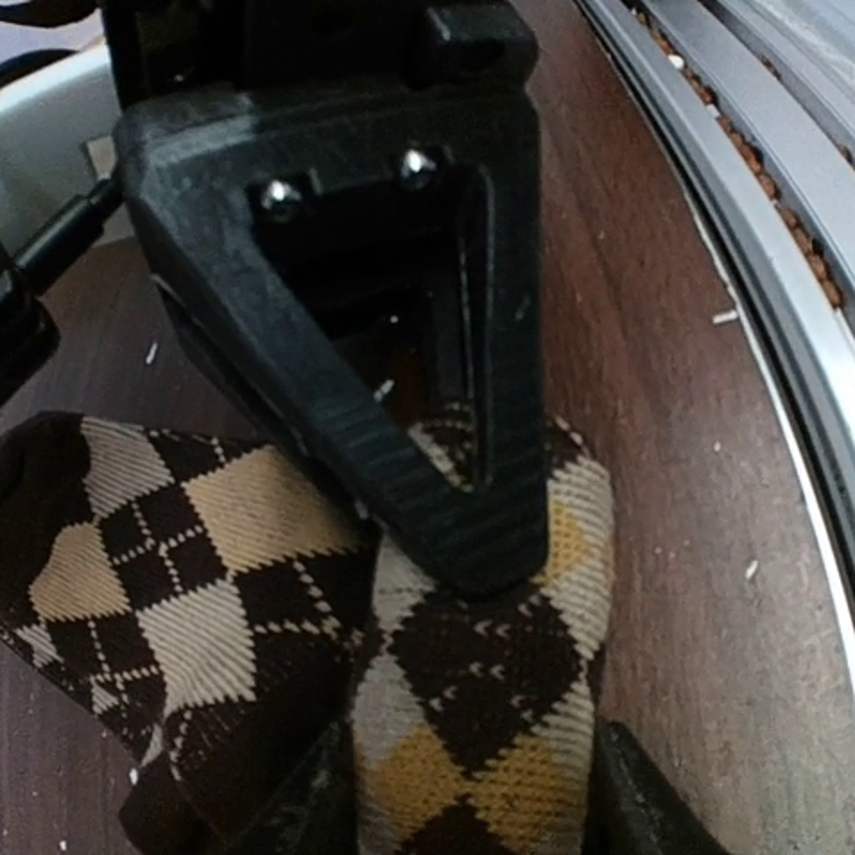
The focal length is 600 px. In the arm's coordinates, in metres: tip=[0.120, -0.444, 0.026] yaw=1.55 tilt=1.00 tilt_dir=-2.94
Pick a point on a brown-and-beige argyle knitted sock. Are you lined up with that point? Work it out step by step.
Brown-and-beige argyle knitted sock: pixel (172, 576)
Going straight down, the gripper lands at: (475, 749)
Error right in the picture ≈ -0.077 m
Error up in the picture ≈ 0.036 m
Picture right, in the arm's axes = (cos(yaw), sin(yaw)) = (cos(1.55), sin(1.55)) = (0.021, 1.000)
Picture up, in the arm's axes = (-sin(yaw), cos(yaw)) = (-1.000, 0.021)
Move = error right × picture right + error up × picture up = -0.077 × (0.021, 1.000) + 0.036 × (-1.000, 0.021) = (-0.038, -0.076) m
New position = tip + move = (0.120, -0.444) + (-0.038, -0.076) = (0.082, -0.520) m
Length of the move = √((-0.038)² + (-0.076)²) = 0.085 m
Lined up (within 0.02 m)? 0.085 ≥ 0.02, so no
